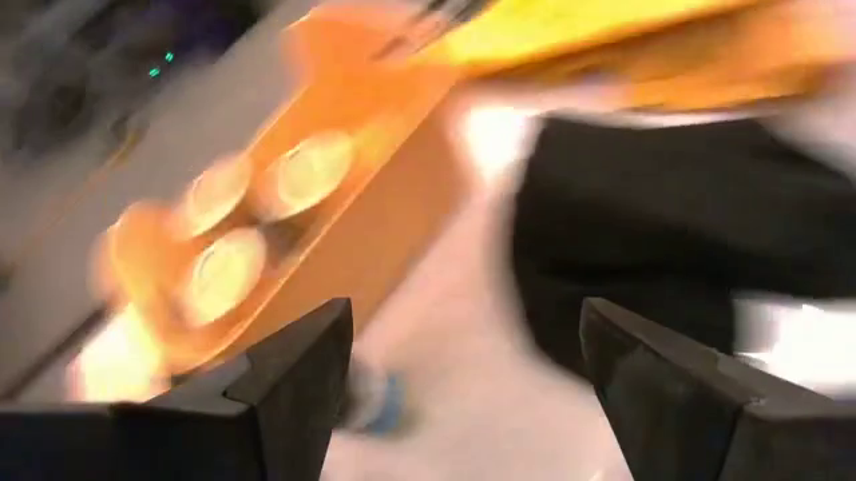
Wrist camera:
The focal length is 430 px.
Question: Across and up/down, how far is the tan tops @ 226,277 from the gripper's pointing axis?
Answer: Left: 13.8 centimetres; down: 5.6 centimetres.

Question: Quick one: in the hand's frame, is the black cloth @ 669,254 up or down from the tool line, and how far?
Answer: Down: 3.8 centimetres.

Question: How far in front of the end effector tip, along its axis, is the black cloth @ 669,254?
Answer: About 14.5 centimetres.

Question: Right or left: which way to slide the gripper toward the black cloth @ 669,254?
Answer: Right.

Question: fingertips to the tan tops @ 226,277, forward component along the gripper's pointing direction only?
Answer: About 14.9 centimetres.

